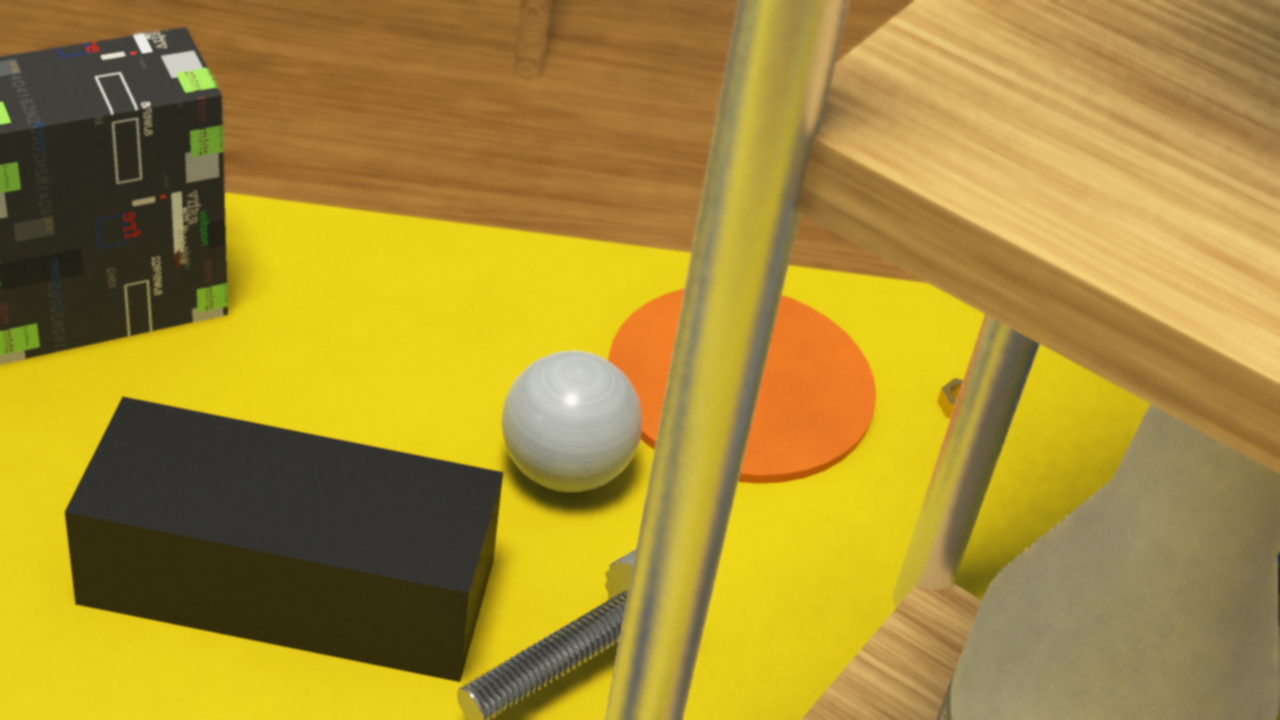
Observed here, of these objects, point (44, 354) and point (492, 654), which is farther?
point (44, 354)

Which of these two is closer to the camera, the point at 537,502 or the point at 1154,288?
the point at 1154,288

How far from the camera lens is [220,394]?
61.8 centimetres

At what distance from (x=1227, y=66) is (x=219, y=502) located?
0.31m

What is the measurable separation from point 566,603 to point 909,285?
0.640ft

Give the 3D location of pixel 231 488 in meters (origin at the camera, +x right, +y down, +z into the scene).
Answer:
(-0.112, 0.035, 0.539)

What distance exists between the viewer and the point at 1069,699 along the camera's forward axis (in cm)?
36.4

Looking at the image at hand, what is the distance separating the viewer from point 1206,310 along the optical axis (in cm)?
28.1

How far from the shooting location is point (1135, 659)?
355mm

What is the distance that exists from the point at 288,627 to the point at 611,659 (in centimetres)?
9.1

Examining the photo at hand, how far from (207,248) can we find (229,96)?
126.1 centimetres

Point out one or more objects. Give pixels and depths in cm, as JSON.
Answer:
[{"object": "block", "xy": [284, 538], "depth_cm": 52.8}]

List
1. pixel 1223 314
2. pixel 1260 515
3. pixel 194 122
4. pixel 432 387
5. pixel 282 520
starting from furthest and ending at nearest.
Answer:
pixel 432 387 → pixel 194 122 → pixel 282 520 → pixel 1260 515 → pixel 1223 314

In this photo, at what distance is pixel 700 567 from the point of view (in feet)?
1.19

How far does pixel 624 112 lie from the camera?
1.90 m

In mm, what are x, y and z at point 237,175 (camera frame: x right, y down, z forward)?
(-359, -164, 1757)

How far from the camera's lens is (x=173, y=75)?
1.918ft

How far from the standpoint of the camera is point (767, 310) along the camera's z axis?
1.054 ft
